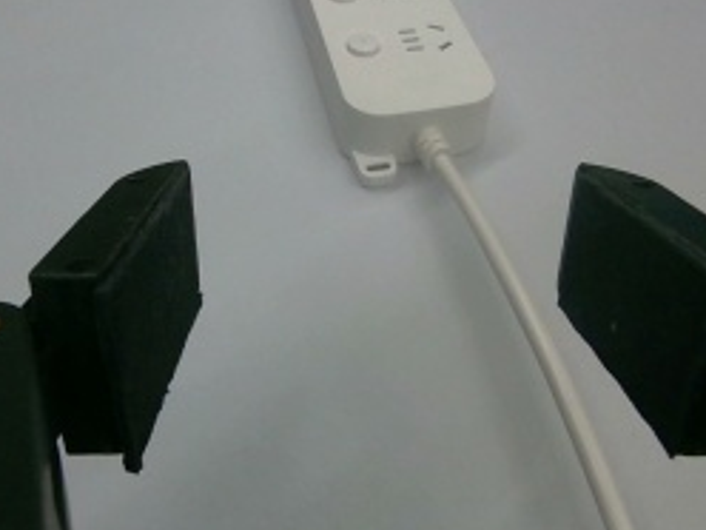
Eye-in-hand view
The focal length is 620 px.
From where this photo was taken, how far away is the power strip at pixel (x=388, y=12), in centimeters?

About 29.1 cm from the camera.

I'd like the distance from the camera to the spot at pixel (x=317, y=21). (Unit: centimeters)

28.8 cm or so.

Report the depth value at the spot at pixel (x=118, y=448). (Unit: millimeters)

Looks like 81 mm.

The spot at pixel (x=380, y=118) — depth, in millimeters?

Roughly 252 mm.

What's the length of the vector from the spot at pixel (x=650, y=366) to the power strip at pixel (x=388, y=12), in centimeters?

They're about 24.4 cm apart.

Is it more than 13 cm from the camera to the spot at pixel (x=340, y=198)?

yep

